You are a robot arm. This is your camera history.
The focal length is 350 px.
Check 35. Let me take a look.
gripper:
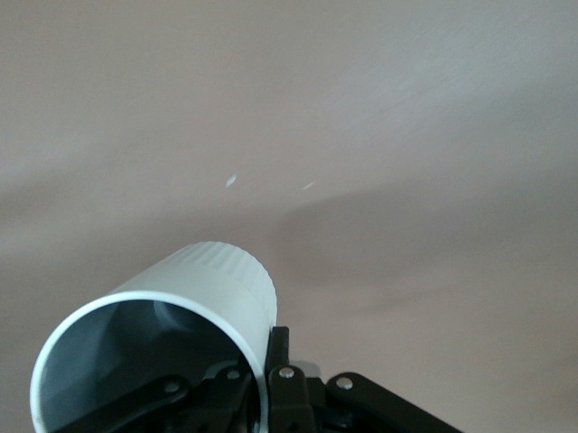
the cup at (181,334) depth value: 20cm
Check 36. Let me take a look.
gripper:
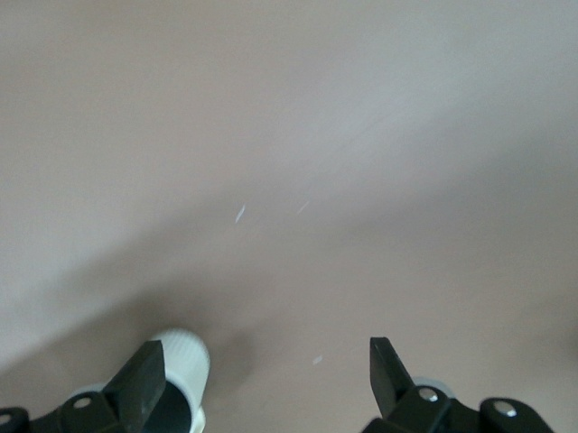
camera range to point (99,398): 11cm
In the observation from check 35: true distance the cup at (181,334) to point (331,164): 18cm
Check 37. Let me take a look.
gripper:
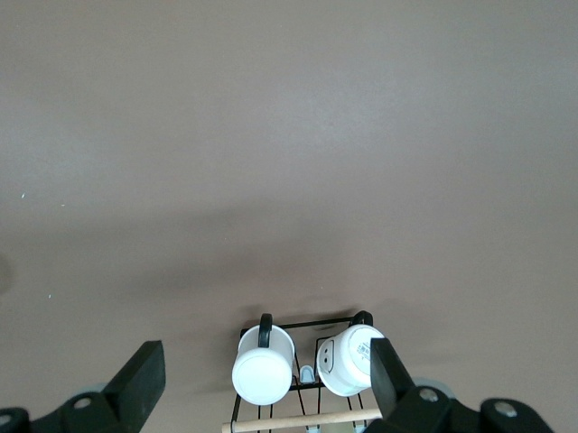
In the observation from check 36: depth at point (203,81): 37cm
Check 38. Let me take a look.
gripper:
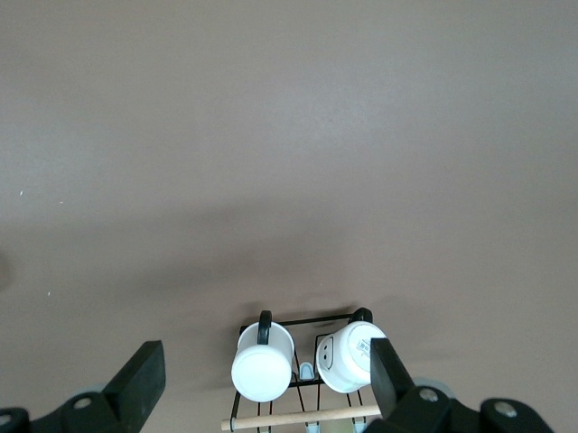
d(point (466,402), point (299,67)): 70cm
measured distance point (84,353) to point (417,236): 65cm
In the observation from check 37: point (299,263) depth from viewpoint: 62cm
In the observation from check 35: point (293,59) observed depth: 29cm
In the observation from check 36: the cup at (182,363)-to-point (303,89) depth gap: 6cm
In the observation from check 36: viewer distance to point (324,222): 39cm
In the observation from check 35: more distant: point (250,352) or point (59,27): point (59,27)
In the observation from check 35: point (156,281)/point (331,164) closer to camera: point (156,281)
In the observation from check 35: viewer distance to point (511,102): 29cm
